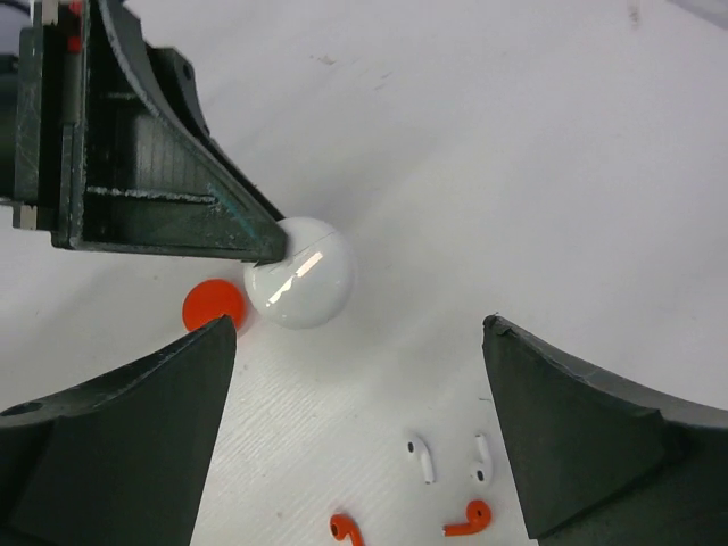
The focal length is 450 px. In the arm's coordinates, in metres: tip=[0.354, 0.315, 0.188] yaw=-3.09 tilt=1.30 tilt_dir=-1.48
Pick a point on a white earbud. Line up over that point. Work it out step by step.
White earbud: pixel (418, 452)
Going straight down, the gripper lands at: (390, 397)
Error right in the image ≈ 0.018 m
Error up in the image ≈ -0.036 m
Image right, in the arm's axes = (cos(yaw), sin(yaw)) = (cos(-3.09), sin(-3.09)) = (-0.999, -0.052)
Image up, in the arm's axes = (-sin(yaw), cos(yaw)) = (0.052, -0.999)
Move = error right × image right + error up × image up = 0.018 × (-0.999, -0.052) + (-0.036) × (0.052, -0.999) = (-0.020, 0.035) m
Target = tip + move = (0.354, 0.315) + (-0.020, 0.035) = (0.334, 0.350) m
Length of the move = √((-0.020)² + 0.035²) = 0.040 m
Already lined up (within 0.02 m)? 0.040 ≥ 0.02, so no
